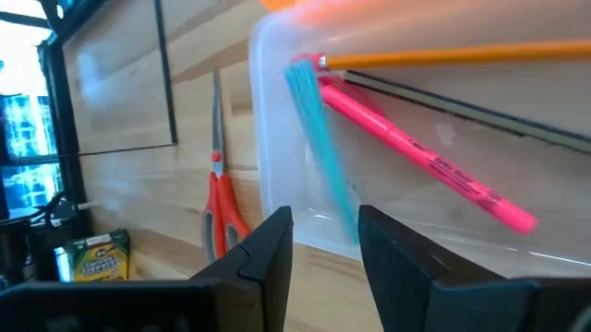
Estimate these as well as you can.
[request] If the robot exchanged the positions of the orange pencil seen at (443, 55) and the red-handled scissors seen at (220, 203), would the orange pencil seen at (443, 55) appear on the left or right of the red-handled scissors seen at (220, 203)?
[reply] left
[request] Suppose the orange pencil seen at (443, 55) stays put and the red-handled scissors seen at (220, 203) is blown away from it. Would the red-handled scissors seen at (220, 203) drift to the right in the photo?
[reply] no
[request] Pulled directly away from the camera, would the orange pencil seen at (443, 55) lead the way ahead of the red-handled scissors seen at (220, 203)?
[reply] no
